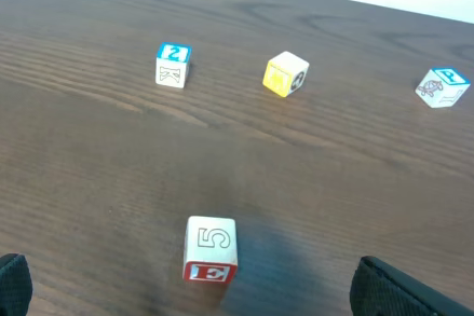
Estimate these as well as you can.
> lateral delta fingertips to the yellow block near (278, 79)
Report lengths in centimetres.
9.0 cm to the right
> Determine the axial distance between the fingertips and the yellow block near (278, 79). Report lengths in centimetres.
about 27.5 cm
